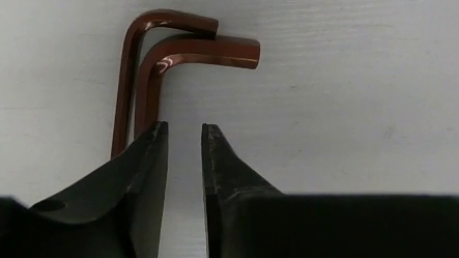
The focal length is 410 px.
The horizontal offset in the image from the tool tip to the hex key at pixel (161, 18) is 0.009 metres to the left.
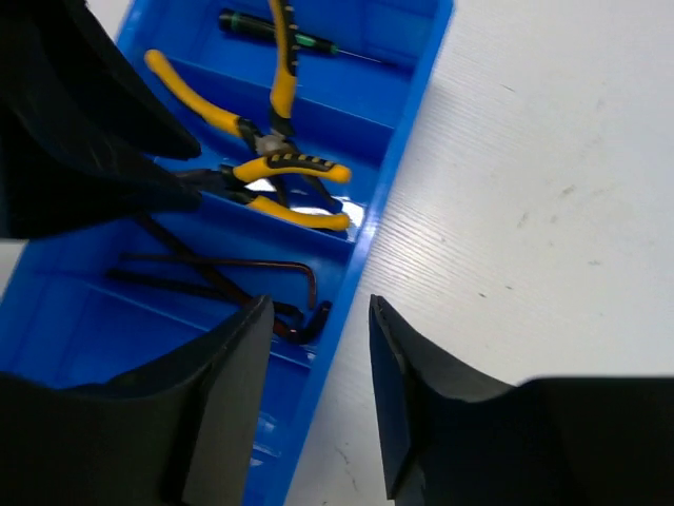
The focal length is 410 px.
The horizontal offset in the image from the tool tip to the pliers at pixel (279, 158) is 0.034 metres to the left.
